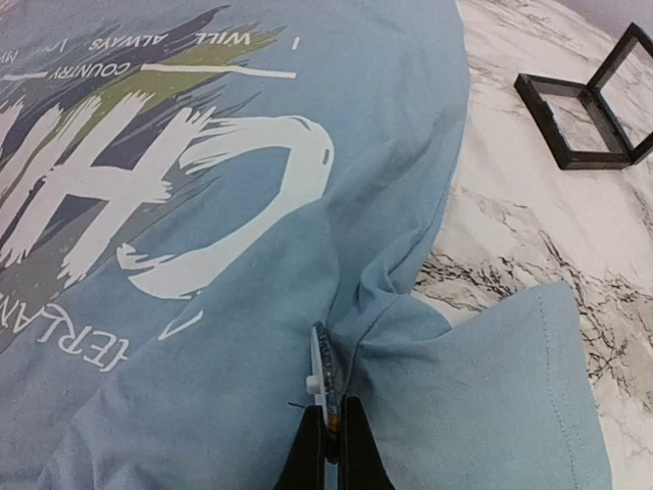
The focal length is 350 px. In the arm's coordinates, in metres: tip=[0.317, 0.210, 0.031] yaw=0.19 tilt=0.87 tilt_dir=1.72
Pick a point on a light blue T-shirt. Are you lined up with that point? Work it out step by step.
Light blue T-shirt: at (225, 174)
Going straight down, the gripper lands at: (318, 415)
Error right in the image: about -0.038 m
Error up in the image: about 0.097 m
Image right, in the arm's axes = (cos(yaw), sin(yaw)) = (cos(0.19), sin(0.19)) = (0.982, 0.189)
Image up, in the arm's axes = (-sin(yaw), cos(yaw)) = (-0.189, 0.982)
Move = error right * image right + error up * image up = -0.038 * (0.982, 0.189) + 0.097 * (-0.189, 0.982) = (-0.056, 0.088) m
Target = tip + move = (0.317, 0.210) + (-0.056, 0.088) = (0.261, 0.298) m
Distance to move = sqrt((-0.056)^2 + 0.088^2) = 0.104 m
Lined up (within 0.02 m)? 0.104 >= 0.02, so no
